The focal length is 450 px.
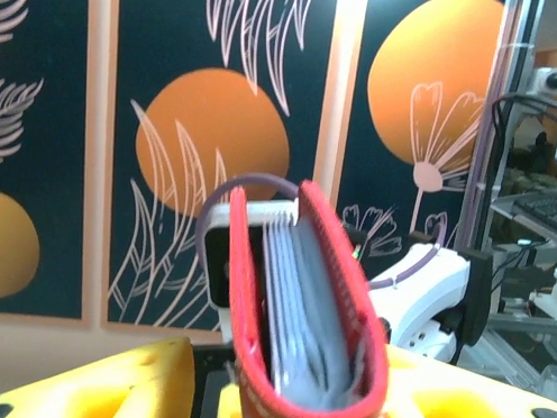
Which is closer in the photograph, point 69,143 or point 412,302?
point 412,302

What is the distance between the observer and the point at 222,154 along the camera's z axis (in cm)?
67.3

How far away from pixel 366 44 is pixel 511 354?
79.8 cm

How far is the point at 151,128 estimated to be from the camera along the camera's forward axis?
65.5 centimetres

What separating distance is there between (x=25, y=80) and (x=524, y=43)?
2.358ft

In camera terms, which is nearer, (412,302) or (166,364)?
(166,364)

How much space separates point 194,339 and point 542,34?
0.717m

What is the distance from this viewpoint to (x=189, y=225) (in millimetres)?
698

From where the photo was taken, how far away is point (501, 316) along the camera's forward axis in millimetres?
1176

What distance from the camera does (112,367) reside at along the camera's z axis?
0.250 feet

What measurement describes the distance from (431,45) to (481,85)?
3.96 inches

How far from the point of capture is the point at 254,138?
2.203 ft

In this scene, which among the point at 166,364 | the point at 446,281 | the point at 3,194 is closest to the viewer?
the point at 166,364

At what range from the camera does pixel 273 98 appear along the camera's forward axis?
65.9 cm

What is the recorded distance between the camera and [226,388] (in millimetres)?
168

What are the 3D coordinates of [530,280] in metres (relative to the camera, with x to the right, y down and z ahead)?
(0.713, 0.202, 1.277)

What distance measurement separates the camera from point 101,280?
0.711 metres

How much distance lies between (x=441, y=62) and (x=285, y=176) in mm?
290

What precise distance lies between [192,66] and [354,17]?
24.5 centimetres

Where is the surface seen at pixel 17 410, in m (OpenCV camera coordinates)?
(-0.038, 0.029, 0.063)

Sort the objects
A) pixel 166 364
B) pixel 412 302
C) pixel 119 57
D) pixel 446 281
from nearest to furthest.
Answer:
1. pixel 166 364
2. pixel 412 302
3. pixel 446 281
4. pixel 119 57

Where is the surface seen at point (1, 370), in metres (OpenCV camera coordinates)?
(-0.462, 0.269, 0.727)

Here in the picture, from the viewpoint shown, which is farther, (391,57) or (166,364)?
(391,57)
